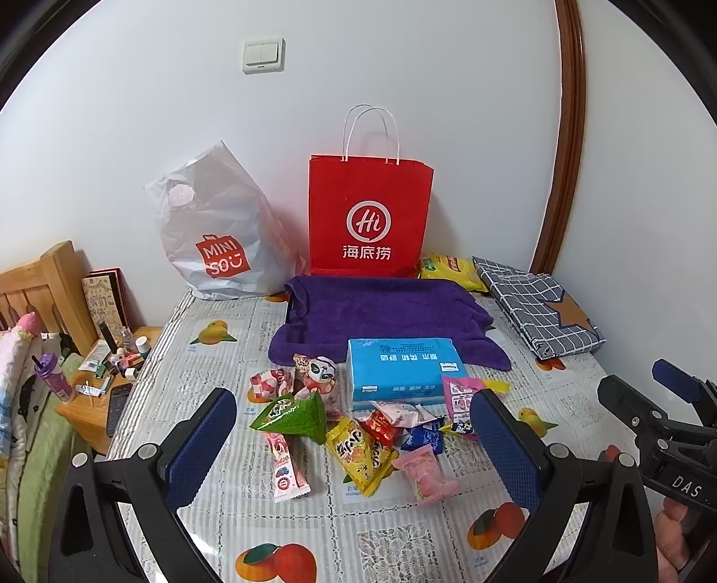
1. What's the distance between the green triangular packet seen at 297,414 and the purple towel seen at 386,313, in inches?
11.8 in.
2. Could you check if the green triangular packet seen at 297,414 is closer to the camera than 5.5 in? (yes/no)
No.
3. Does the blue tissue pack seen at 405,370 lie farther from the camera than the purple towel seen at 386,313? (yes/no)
No.
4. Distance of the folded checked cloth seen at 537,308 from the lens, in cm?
57.2 cm.
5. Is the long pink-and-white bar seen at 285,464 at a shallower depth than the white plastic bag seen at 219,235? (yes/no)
Yes.
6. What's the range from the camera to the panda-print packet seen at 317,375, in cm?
32.6 cm.
